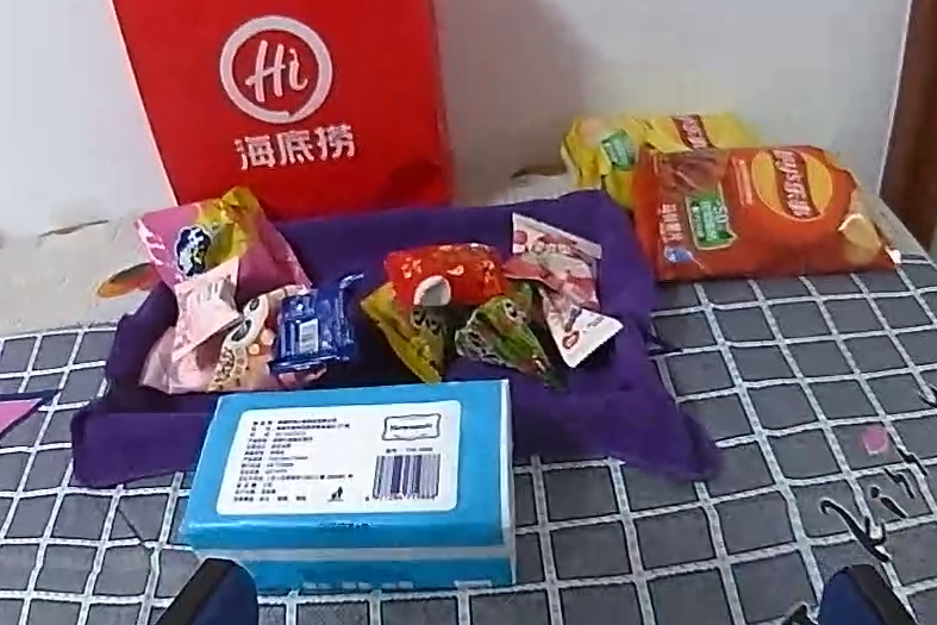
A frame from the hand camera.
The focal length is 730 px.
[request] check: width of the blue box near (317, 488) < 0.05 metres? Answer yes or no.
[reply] no
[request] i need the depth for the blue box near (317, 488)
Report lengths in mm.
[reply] The camera is 321 millimetres from the blue box near (317, 488).
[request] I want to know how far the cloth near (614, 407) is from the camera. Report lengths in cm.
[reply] That's 38.7 centimetres.
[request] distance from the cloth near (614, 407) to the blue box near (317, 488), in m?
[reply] Straight line: 0.160 metres.
